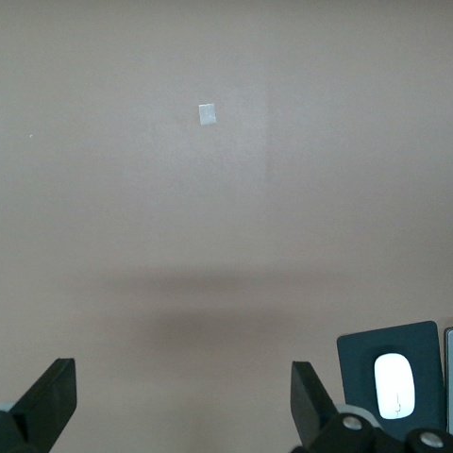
How far into the scene is the white mouse @ (394, 382), counting from the camera?
Answer:
57.4 cm
Whats the length of the white mouse @ (394, 382)
Answer:
10.5 cm
Is the breadth of the white mouse @ (394, 382) smaller than 3 cm? Yes or no?
Answer:
no
